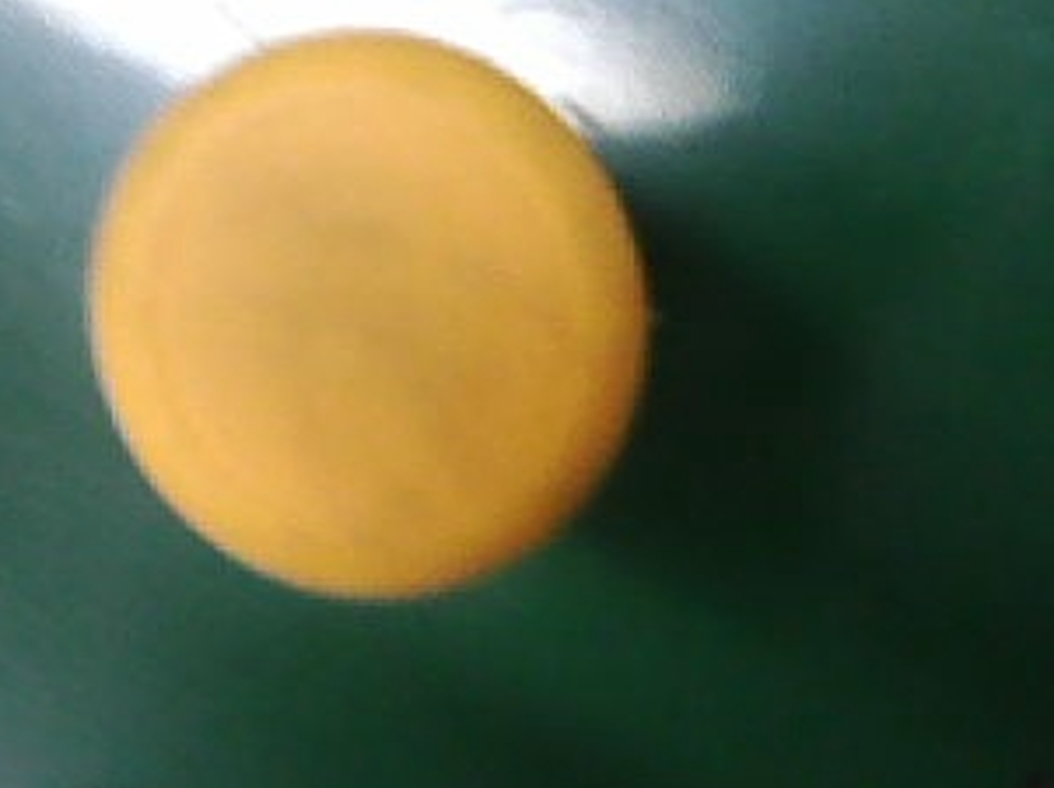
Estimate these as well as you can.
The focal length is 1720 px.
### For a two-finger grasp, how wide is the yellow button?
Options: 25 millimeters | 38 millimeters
38 millimeters

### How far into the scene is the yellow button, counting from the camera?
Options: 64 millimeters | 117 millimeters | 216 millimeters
117 millimeters

